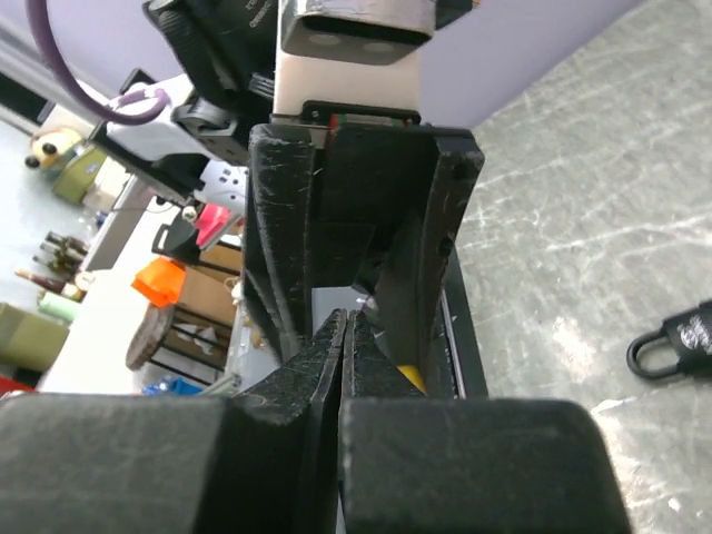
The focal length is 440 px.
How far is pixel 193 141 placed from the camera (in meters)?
0.36

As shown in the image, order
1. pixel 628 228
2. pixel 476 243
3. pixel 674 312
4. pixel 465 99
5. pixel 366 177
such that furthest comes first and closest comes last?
1. pixel 465 99
2. pixel 476 243
3. pixel 628 228
4. pixel 674 312
5. pixel 366 177

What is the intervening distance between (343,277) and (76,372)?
238.3cm

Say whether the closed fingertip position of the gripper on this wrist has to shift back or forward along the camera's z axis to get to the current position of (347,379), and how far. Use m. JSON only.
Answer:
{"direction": "back", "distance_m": 0.063}

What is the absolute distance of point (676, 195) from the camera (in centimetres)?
44.4

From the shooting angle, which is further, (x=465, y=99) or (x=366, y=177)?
(x=465, y=99)

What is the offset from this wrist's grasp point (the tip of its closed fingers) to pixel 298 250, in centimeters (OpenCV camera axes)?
(-2.0, -2.4, 1.9)

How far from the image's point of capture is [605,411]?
398 millimetres

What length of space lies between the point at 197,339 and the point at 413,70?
2.30m

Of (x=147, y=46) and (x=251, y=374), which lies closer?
(x=147, y=46)

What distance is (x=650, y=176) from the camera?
475 millimetres

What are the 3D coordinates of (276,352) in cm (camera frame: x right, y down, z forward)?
(-4.0, 4.0, 19.9)

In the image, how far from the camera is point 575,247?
0.50 metres

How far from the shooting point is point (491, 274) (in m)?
0.57

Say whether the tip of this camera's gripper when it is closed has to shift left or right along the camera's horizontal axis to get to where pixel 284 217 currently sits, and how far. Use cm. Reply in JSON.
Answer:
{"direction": "left", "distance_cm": 2.4}

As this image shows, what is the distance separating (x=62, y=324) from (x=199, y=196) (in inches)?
86.13

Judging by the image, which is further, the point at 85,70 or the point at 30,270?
the point at 30,270

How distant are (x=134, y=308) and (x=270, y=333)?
8.372 ft

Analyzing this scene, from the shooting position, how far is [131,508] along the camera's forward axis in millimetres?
29

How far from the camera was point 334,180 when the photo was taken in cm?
18.1

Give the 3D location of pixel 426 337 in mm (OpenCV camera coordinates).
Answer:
(27, 32, 190)

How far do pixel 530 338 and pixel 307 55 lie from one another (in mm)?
424

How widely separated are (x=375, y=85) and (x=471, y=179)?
0.174 feet

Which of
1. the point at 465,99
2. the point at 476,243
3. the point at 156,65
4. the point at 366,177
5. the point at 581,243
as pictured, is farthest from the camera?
the point at 465,99

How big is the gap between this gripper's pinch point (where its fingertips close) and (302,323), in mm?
30

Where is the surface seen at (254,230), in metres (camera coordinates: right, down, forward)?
(-0.047, -0.014, 0.186)

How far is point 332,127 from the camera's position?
0.547ft
